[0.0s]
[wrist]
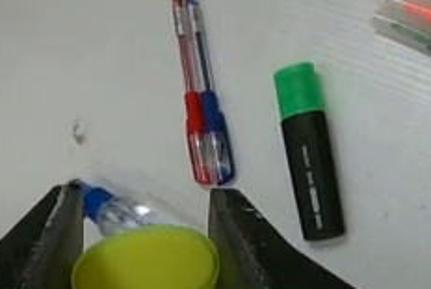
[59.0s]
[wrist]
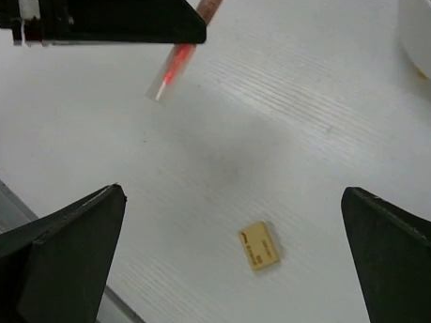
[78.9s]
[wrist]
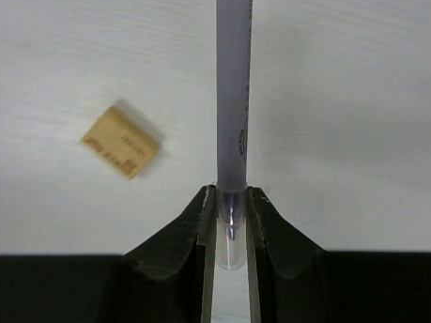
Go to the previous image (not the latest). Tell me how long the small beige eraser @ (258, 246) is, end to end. 3.3 centimeters.
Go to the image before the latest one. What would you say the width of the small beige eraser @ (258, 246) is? 2.3 centimeters.
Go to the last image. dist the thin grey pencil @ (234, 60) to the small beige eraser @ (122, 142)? 8.2 centimeters.
